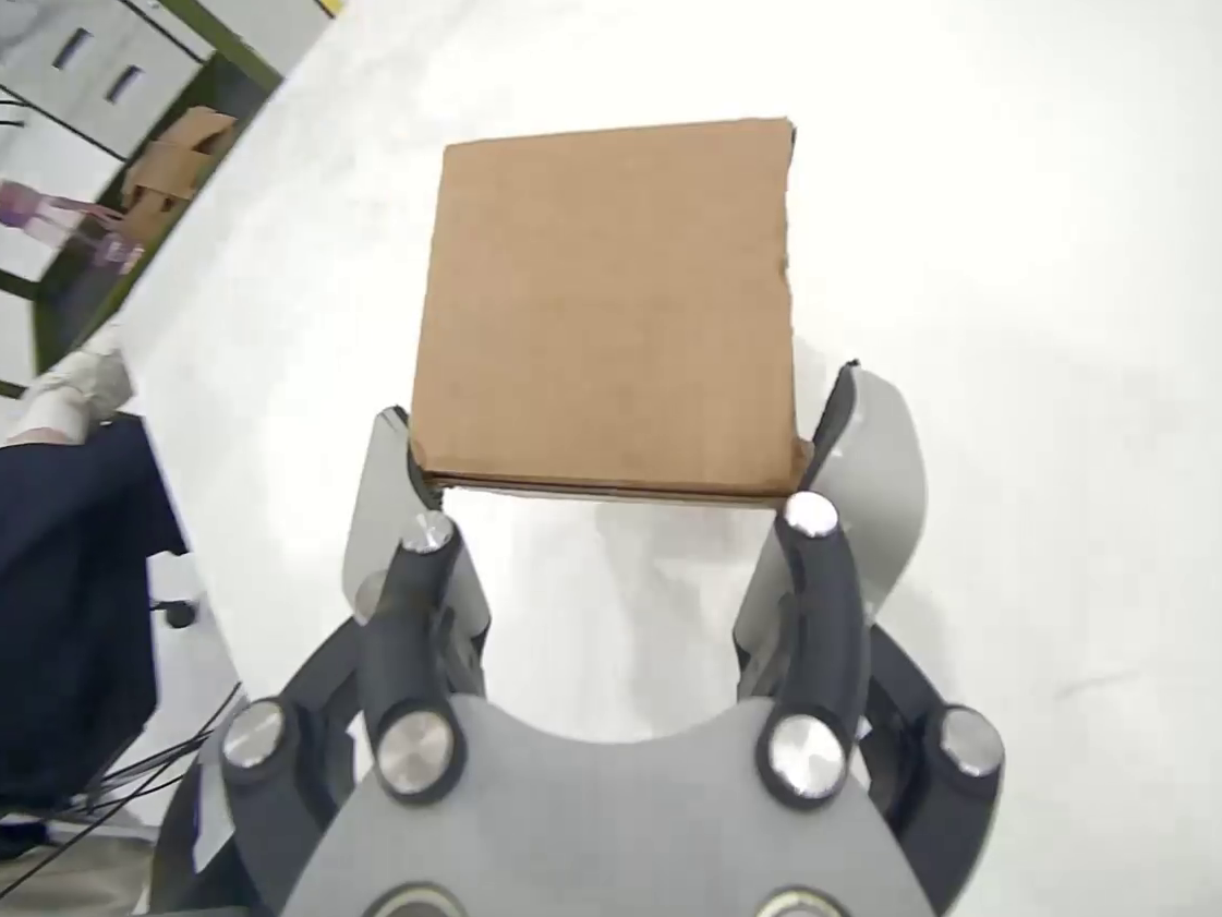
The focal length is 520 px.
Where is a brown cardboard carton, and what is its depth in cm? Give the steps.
Location: (605, 338)
Edge pixels: (423, 321), (789, 309)
Apparent size = √((789 - 423)² + (321 - 309)²) = 366 px
Physical size ≈ 7.6 cm
Depth = focal length · physical size / apparent size = 520 · 7.6 / 366 = 10.8 cm
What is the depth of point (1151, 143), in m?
0.181
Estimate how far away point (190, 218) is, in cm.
42.5
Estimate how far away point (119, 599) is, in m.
0.488
